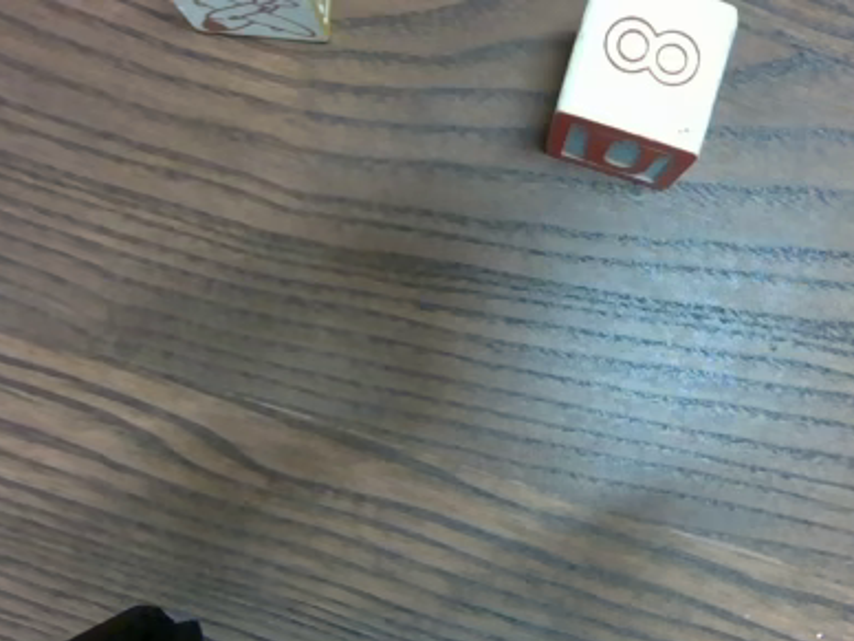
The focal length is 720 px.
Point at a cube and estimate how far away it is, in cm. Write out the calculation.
Location: (650, 53)
Edge pixels: (570, 58), (713, 103)
Apparent span = sqrt((713 - 570)^2 + (103 - 58)^2) = 150 px
True span: about 2.9 cm
Depth = focal length * true span / apparent span = 720 * 2.9 / 150 = 13.9 cm
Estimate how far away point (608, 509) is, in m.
0.173
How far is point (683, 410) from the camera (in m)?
0.174
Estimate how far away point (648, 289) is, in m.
0.172
